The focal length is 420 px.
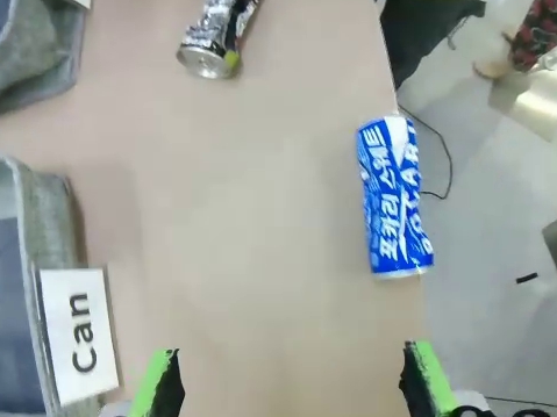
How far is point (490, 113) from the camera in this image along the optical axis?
1.293m

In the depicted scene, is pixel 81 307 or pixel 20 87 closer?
pixel 81 307

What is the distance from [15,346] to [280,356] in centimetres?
26.7

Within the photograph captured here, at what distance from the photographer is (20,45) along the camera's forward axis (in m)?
0.304

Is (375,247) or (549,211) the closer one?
(375,247)

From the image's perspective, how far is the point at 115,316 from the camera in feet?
1.170

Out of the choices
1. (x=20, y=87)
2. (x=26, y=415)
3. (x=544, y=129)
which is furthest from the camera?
(x=544, y=129)

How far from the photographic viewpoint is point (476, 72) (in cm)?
131.6

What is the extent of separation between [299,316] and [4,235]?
0.305 metres

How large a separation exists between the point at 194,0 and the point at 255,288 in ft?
0.980

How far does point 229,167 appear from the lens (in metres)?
0.372

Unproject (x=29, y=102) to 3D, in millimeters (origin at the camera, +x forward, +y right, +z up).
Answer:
(389, -267, 117)

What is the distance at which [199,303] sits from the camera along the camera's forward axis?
0.357 meters

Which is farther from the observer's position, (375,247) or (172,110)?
(172,110)

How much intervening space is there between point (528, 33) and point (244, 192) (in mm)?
1141

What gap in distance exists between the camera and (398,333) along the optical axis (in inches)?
13.68

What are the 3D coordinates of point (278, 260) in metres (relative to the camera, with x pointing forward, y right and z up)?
(0.360, 0.000, -0.045)

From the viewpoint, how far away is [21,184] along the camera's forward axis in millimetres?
288

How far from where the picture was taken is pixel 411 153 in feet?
1.049

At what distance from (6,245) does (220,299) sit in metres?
0.229

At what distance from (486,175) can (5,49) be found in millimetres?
1335

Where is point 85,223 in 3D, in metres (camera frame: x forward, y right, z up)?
(0.370, -0.183, -0.012)

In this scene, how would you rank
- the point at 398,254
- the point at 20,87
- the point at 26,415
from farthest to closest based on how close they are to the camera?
the point at 20,87, the point at 26,415, the point at 398,254
